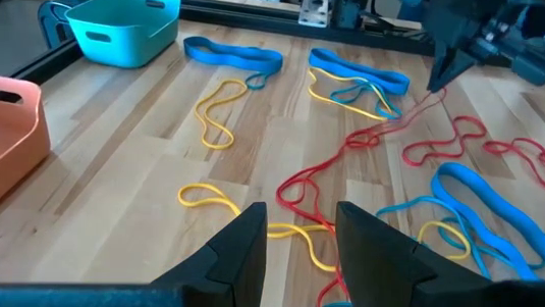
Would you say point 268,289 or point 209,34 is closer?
point 268,289

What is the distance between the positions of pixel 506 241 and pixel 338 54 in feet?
1.22

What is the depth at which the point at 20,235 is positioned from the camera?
23.8 cm

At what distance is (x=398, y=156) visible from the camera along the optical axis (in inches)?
13.60

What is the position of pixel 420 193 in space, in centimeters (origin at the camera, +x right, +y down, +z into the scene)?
(13.8, 3.7, 30.6)

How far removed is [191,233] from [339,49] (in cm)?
42.0

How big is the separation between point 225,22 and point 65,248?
1.537 ft

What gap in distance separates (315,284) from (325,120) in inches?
8.10

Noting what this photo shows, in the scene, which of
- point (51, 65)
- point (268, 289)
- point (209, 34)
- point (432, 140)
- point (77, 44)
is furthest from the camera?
point (209, 34)

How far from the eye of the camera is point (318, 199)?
290 mm

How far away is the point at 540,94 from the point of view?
48.9cm

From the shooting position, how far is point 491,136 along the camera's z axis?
1.284ft

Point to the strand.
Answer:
[394,117]

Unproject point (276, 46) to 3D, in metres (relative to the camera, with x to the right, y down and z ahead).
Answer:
(0.007, -0.173, 0.539)

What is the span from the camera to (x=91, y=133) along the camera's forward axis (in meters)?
0.33

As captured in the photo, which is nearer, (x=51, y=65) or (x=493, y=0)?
(x=493, y=0)

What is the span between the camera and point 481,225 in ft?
0.87

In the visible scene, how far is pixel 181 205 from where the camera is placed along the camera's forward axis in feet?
0.89
